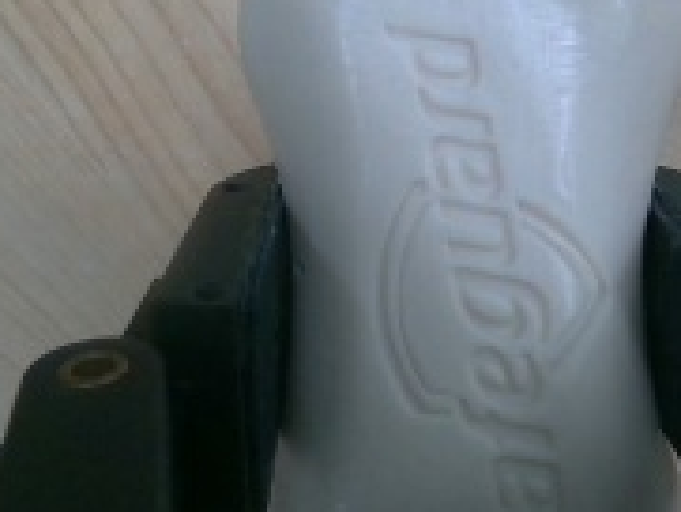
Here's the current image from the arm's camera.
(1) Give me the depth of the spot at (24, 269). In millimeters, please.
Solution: approximately 146 millimeters
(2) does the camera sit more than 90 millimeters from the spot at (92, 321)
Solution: yes
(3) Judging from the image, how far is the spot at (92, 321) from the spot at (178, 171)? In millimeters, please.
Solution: approximately 30 millimeters
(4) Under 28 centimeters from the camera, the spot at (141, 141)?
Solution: yes
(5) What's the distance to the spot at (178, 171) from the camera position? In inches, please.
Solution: approximately 5.7 inches
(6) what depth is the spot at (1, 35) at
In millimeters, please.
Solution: approximately 147 millimeters
